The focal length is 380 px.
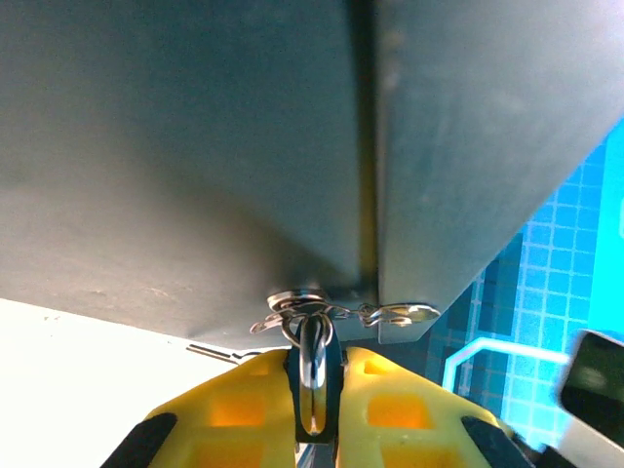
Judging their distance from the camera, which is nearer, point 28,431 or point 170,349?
point 28,431

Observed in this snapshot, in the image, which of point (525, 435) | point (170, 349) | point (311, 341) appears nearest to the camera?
point (311, 341)

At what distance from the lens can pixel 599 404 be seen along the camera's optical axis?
167 mm

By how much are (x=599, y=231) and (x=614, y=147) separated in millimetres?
150

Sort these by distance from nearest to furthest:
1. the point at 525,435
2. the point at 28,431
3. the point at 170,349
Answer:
the point at 28,431 → the point at 170,349 → the point at 525,435

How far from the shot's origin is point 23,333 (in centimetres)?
10.2

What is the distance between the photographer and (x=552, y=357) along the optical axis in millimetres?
611

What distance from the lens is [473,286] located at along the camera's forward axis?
0.663m

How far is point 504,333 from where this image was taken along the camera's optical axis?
25.06 inches

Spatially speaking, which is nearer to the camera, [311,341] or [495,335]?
[311,341]

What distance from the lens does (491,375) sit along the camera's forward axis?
631 mm

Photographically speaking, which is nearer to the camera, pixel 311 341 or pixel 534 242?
pixel 311 341

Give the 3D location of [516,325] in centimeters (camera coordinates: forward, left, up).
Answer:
(63.3, -34.4, -15.4)

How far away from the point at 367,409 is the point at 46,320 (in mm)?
96

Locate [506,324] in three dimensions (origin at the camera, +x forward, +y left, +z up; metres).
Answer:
(0.638, -0.329, -0.153)

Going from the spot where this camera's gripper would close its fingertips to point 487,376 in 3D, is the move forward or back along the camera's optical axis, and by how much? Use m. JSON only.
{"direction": "forward", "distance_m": 0.540}

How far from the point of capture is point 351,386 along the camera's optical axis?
72 mm

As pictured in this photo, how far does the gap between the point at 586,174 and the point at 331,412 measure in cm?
75.4

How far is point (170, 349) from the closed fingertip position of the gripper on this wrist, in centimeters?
10.7

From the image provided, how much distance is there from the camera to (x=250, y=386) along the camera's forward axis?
72mm

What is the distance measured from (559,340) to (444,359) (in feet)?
0.605

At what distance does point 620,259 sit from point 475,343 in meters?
0.269

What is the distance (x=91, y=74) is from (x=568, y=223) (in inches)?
30.12

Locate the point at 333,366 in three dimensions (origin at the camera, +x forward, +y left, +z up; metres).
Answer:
(0.075, -0.004, -0.026)

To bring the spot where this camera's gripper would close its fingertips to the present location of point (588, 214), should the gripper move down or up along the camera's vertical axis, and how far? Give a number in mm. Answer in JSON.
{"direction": "up", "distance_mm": 66}

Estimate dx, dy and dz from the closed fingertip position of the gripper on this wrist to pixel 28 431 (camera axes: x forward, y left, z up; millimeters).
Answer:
(16, 83, -23)

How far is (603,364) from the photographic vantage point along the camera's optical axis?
0.168 metres
